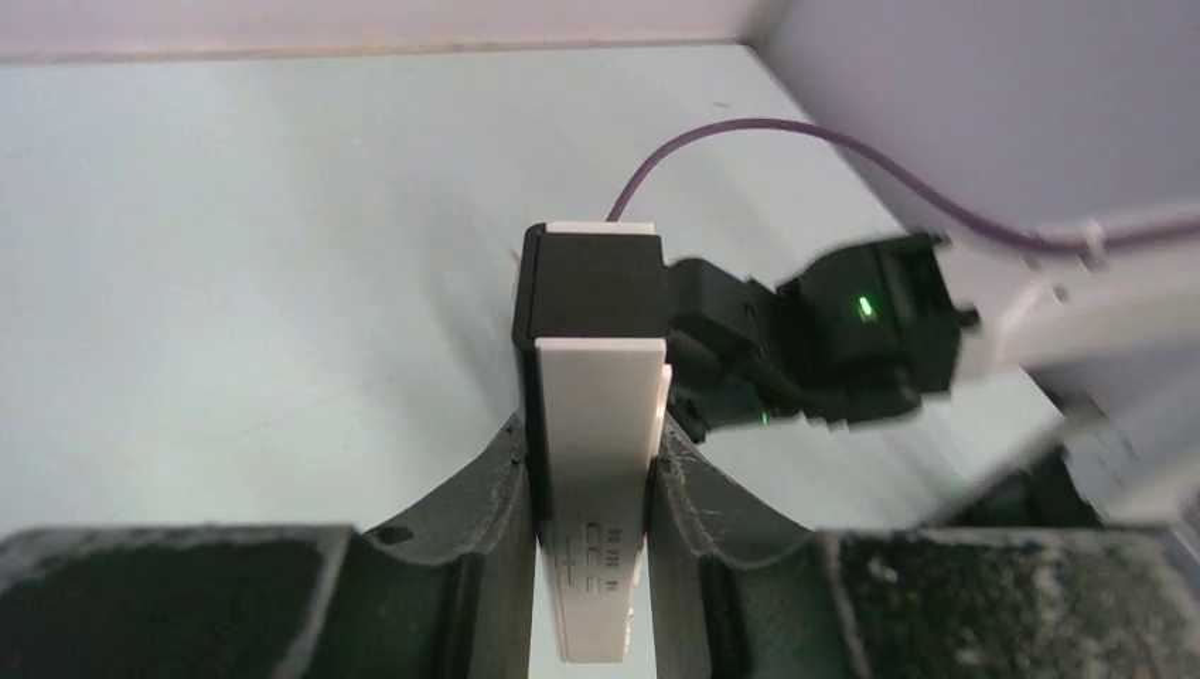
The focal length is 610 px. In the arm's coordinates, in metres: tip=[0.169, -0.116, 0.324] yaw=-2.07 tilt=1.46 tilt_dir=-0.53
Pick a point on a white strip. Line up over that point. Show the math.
White strip: at (606, 375)
Spot straight below the gripper: (456, 622)
Gap right in the image: about -0.015 m, after correcting for the viewing angle (in raw pixels, the point is right of the landing spot)
Gap up in the image: about -0.022 m, after correcting for the viewing angle (in raw pixels, the point is above the landing spot)
Image right, in the arm's axes = (cos(yaw), sin(yaw)) = (cos(-2.07), sin(-2.07)) = (-0.479, -0.878)
Image up, in the arm's axes = (-sin(yaw), cos(yaw)) = (0.878, -0.479)
Move = gap right * image right + gap up * image up = -0.015 * (-0.479, -0.878) + (-0.022) * (0.878, -0.479) = (-0.012, 0.024) m
Goal = tip + move = (0.169, -0.116) + (-0.012, 0.024) = (0.157, -0.092) m
Length of the move = sqrt((-0.012)^2 + 0.024^2) = 0.027 m
Lined up before the move (within 0.02 m)? 0.027 >= 0.02, so no
